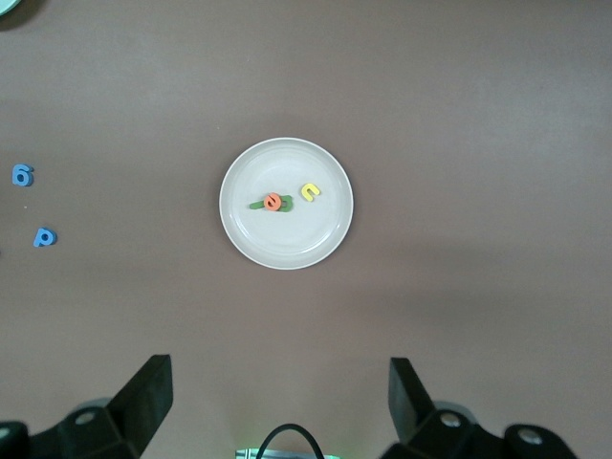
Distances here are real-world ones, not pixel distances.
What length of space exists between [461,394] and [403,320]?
6.84 inches

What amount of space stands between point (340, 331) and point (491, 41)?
19.25 inches

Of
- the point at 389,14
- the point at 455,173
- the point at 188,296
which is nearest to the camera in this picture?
the point at 389,14

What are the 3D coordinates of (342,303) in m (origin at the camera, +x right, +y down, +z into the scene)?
(0.056, 0.118, 0.600)

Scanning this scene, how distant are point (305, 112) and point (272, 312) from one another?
0.320 m

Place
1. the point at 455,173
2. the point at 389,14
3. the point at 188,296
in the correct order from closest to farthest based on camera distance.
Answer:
1. the point at 389,14
2. the point at 455,173
3. the point at 188,296

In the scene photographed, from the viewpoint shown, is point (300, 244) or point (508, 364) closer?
point (300, 244)

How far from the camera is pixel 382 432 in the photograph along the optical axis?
65.1cm

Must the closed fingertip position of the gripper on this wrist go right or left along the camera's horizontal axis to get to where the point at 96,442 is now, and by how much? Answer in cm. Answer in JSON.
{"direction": "left", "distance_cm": 4.5}

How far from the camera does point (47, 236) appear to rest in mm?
592

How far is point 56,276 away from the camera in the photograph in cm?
60.7

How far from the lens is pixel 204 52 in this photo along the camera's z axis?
53.0 cm

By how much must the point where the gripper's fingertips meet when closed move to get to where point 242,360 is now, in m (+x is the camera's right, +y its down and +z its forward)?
(-0.101, 0.160, 0.464)

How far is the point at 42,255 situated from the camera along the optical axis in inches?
23.61

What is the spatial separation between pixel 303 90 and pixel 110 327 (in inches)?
19.79

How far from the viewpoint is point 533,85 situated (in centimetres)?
53.3

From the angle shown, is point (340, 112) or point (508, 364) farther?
point (508, 364)

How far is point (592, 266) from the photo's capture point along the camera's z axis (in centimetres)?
57.9

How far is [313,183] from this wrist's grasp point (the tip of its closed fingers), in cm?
41.8

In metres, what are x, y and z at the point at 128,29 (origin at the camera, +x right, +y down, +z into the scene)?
(-0.258, -0.290, 0.527)

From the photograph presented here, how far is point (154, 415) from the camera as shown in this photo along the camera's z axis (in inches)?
5.23

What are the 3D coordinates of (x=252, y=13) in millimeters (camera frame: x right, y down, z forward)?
(-78, -306, 518)

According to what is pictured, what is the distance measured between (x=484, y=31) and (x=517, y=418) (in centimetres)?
63.0

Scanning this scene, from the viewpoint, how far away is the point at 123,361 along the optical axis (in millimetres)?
639

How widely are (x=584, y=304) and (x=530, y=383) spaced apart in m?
0.160

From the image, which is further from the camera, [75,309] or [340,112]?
[75,309]

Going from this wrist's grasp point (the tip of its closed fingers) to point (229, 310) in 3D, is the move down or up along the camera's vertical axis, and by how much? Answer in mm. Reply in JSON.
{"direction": "down", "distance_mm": 72}
